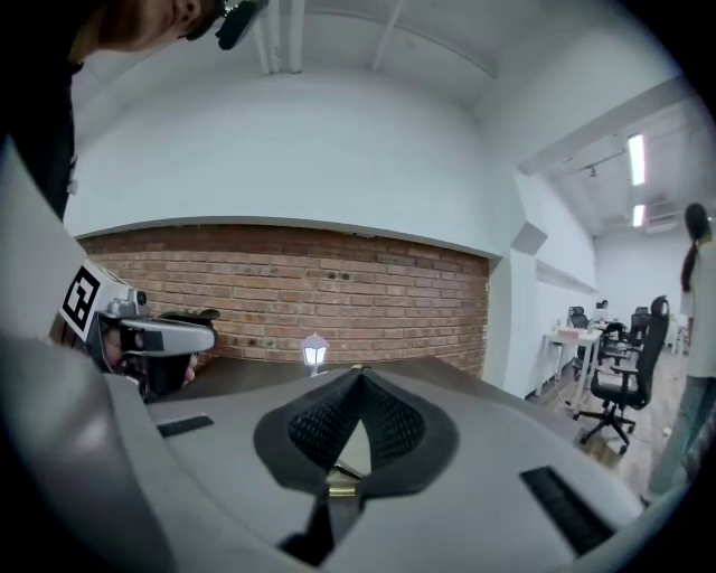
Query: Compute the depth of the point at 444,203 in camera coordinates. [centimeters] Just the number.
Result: 88.0
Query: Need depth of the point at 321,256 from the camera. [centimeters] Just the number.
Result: 84.0
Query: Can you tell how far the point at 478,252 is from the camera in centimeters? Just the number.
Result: 96.0
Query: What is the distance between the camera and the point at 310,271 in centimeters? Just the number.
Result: 82.4
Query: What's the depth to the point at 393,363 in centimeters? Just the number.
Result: 84.1
